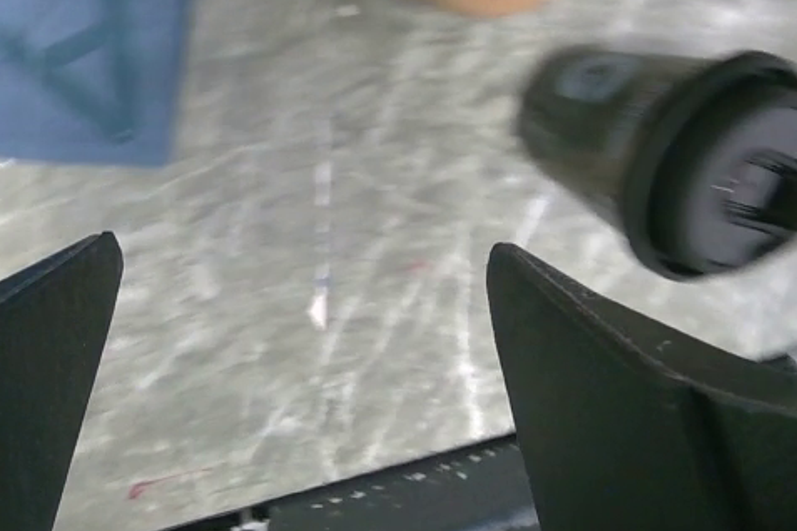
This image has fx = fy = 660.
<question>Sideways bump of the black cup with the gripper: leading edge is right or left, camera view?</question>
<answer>Right.</answer>
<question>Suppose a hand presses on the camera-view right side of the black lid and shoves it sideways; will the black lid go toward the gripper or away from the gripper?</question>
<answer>Toward the gripper.</answer>
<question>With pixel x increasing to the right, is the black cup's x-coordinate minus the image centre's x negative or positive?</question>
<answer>Positive.</answer>
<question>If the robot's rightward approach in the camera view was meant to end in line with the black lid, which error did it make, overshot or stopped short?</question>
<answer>Stopped short.</answer>
